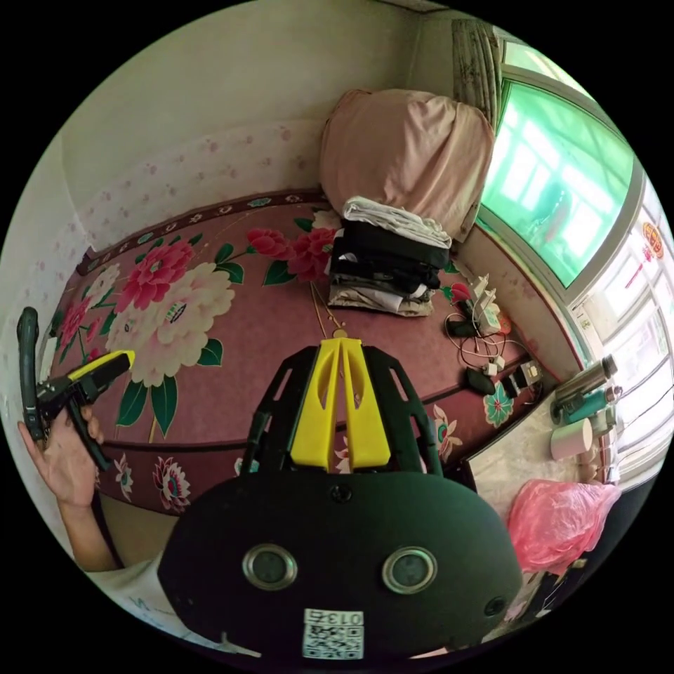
Checking the white folded garment near column 397, row 213 against the pink floral-printed bed near column 273, row 330, the farther from the camera turns out to be the pink floral-printed bed.
Checking pixel column 312, row 230 against pixel column 465, row 192, the farther from the camera turns out to be pixel column 312, row 230.
Checking pixel column 396, row 339 against pixel column 458, row 236, the farther from the camera turns out to be pixel column 458, row 236.
Checking pixel column 246, row 424 against pixel column 183, row 313, the farther from the camera turns out to be pixel column 183, row 313.
Seen from the camera, pixel column 489, row 474 lies at a depth of 44 centimeters.
The estimated distance from the pink floral-printed bed near column 273, row 330 to the white folded garment near column 397, row 213 is 65 centimeters.
The 3D distance between pixel column 183, row 313 and pixel column 312, row 230 comes to 93 centimeters.
